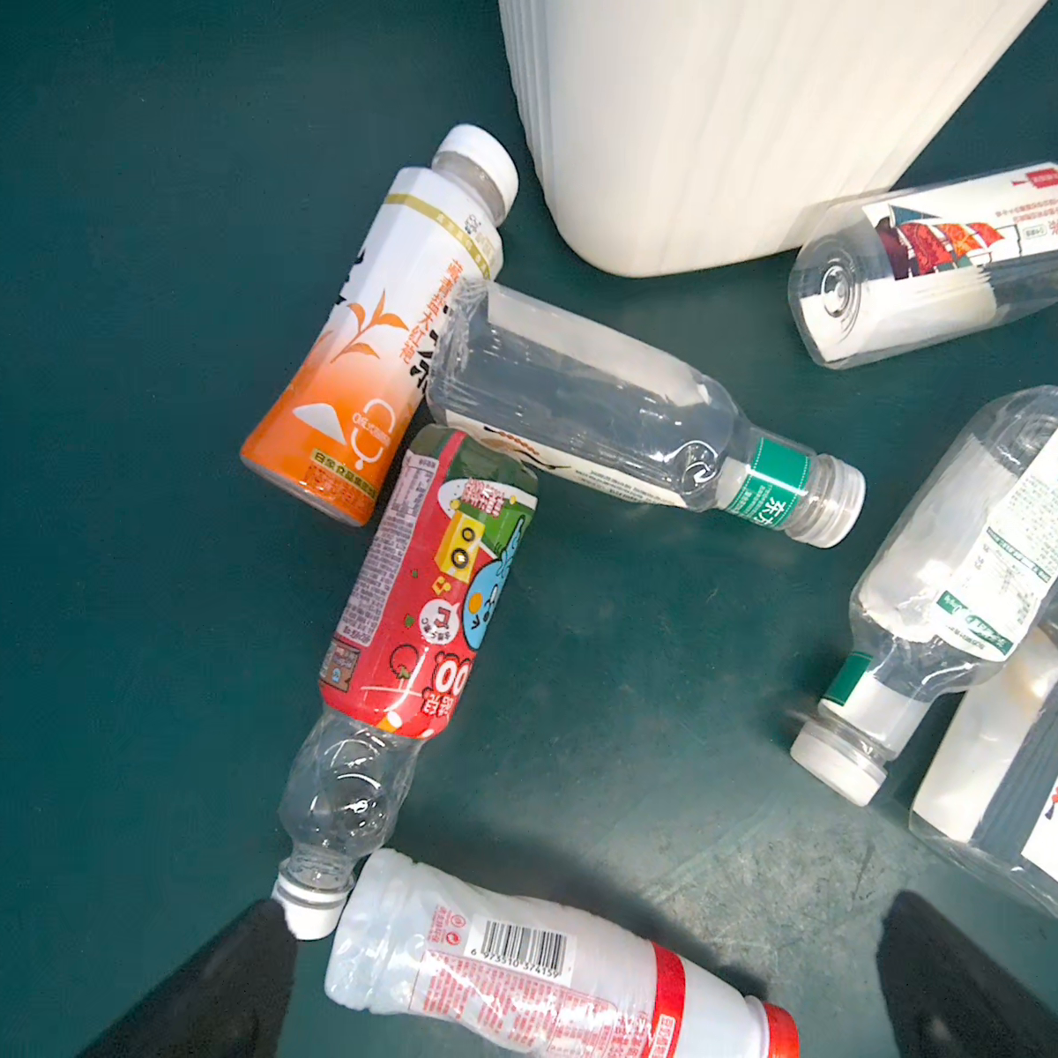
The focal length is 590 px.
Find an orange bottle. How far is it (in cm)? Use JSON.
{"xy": [371, 350], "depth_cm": 26.1}
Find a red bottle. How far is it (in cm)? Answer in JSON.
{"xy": [424, 588], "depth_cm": 24.5}
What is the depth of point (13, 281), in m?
0.309
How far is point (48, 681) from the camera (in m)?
0.289
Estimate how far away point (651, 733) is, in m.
0.303
